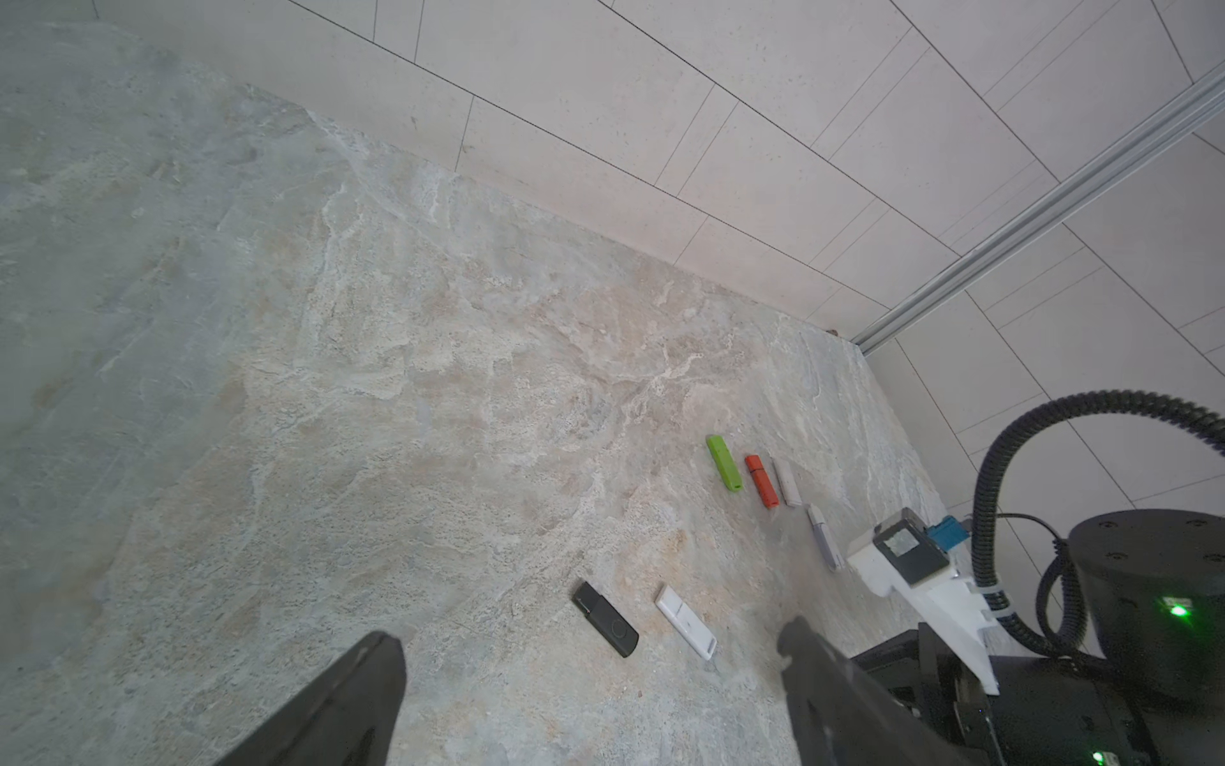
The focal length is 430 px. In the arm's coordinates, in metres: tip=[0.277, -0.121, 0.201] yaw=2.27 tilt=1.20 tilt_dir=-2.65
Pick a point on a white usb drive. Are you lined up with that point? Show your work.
White usb drive: at (674, 608)
Spot straight below the gripper: (425, 715)
Error right in the picture ≈ 0.163 m
Error up in the picture ≈ 0.068 m
Picture right, in the arm's axes = (cos(yaw), sin(yaw)) = (cos(2.27), sin(2.27)) = (-0.644, 0.765)
Picture up, in the arm's axes = (-sin(yaw), cos(yaw)) = (-0.765, -0.644)
Move = error right × picture right + error up × picture up = 0.163 × (-0.644, 0.765) + 0.068 × (-0.765, -0.644) = (-0.157, 0.081) m
New position = tip + move = (0.277, -0.121) + (-0.157, 0.081) = (0.120, -0.040) m
Distance to move = √((-0.157)² + 0.081²) = 0.177 m
Lined up (within 0.02 m)? 0.177 ≥ 0.02, so no
